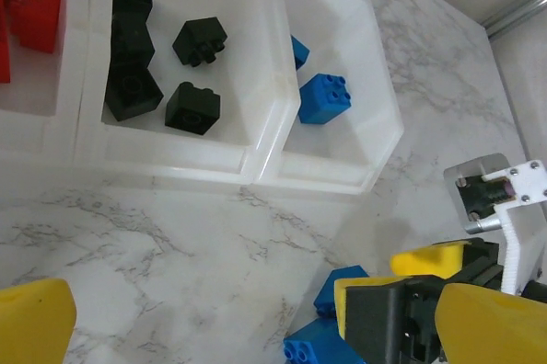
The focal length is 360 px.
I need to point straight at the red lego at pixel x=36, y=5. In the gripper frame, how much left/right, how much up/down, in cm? Left: 13.4 cm and up: 6.3 cm.
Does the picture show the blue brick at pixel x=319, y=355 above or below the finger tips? Below.
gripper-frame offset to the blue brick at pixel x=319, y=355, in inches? Right: 1.7 in, down: 5.7 in and forward: 3.5 in.
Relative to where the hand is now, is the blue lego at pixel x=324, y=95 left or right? Right.
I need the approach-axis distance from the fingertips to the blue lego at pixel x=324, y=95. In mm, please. ~252 mm.
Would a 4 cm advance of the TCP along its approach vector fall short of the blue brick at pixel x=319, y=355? Yes.
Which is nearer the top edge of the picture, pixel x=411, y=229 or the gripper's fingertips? Pixel x=411, y=229.
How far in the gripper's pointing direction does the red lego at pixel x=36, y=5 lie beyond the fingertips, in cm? ~17.2 cm.
